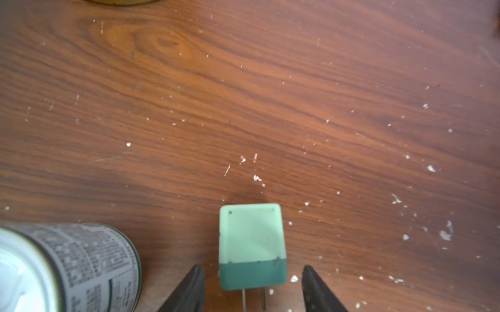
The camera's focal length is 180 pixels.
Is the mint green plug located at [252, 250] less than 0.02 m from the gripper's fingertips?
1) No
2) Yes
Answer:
2
